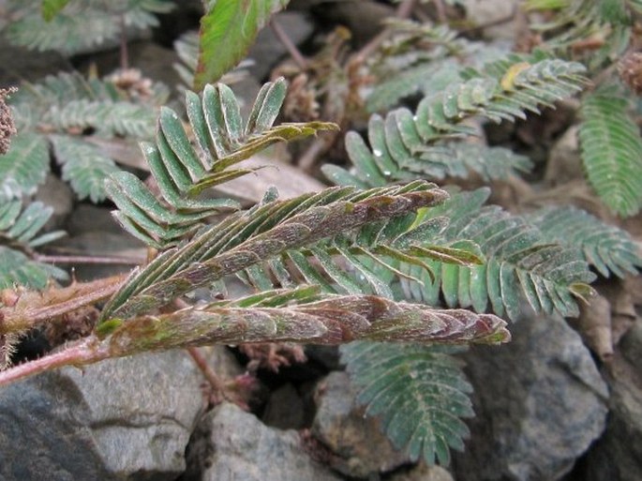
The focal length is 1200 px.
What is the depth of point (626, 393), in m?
0.132
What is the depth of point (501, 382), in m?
0.131
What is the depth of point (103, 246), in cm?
14.3
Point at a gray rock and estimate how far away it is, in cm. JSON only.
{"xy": [351, 430], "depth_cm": 12.3}
